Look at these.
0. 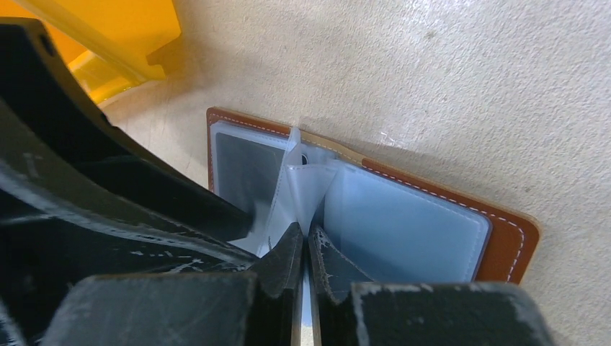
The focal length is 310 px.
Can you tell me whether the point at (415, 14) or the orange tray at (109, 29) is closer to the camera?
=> the point at (415, 14)
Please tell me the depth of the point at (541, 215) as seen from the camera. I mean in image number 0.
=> 3.7 in
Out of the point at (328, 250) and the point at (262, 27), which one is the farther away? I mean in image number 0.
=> the point at (262, 27)
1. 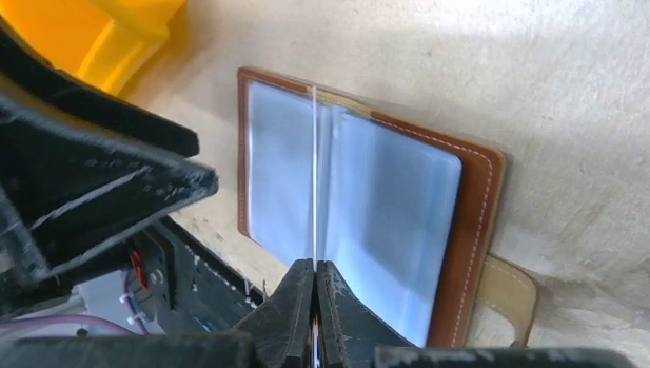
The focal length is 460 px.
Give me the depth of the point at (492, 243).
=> 6.6 in
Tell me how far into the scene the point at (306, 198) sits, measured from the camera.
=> 9.0 in
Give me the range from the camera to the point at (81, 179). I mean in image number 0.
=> 3.5 in
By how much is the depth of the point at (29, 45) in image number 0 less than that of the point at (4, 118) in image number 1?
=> 2.4 in
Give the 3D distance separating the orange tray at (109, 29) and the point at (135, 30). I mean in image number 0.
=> 0.5 in
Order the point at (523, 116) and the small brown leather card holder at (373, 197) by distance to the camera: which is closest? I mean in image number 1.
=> the point at (523, 116)
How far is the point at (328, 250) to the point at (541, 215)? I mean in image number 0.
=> 2.6 in
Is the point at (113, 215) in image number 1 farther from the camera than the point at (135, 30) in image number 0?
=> yes
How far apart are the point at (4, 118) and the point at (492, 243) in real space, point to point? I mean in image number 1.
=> 7.0 in
